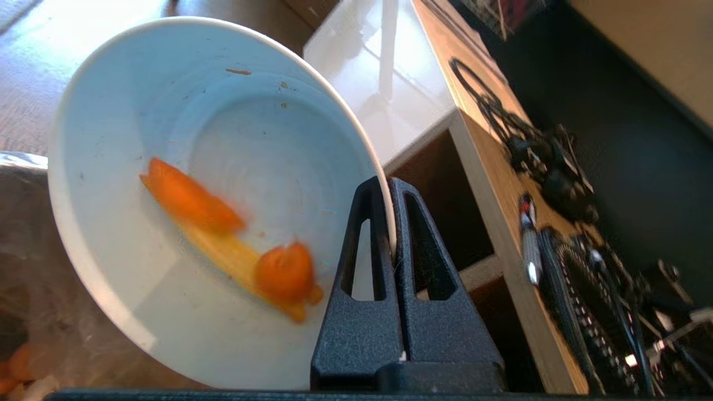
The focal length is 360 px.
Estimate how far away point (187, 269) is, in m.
0.16
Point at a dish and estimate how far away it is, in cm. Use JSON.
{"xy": [212, 138], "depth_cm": 15.5}
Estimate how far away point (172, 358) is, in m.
0.14
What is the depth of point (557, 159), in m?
0.42
